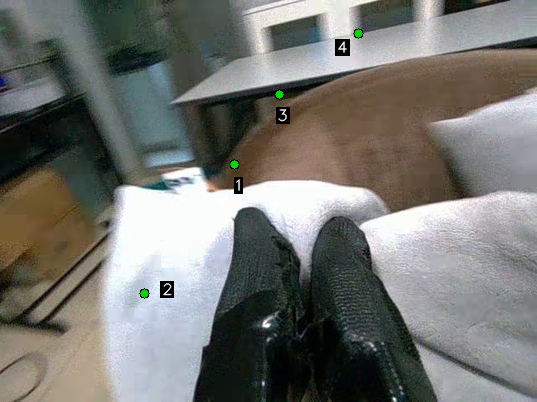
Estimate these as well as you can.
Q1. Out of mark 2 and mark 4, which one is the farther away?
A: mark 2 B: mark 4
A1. B

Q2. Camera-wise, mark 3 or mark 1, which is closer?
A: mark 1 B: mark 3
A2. A

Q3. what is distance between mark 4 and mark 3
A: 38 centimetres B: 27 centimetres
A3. A

